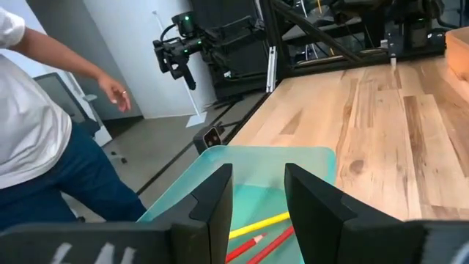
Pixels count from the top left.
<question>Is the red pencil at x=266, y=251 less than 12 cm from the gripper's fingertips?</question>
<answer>Nope.</answer>
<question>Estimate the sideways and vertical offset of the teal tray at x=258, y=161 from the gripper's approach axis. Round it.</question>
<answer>Move the gripper 2 cm right and 10 cm down.</answer>
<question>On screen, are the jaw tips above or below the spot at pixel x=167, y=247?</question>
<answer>In the picture, the jaw tips are above the spot at pixel x=167, y=247.</answer>
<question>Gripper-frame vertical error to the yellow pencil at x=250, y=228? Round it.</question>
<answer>Move 15 cm down.</answer>
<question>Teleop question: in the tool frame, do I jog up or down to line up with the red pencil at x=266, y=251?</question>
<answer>Shift down.</answer>
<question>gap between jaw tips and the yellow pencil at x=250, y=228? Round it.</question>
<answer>About 20 cm from the yellow pencil at x=250, y=228.</answer>
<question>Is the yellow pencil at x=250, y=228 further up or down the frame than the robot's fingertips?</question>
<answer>In the frame, the yellow pencil at x=250, y=228 appears further down.</answer>
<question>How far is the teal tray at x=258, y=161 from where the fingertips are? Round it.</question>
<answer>The fingertips are 23 cm from the teal tray.</answer>
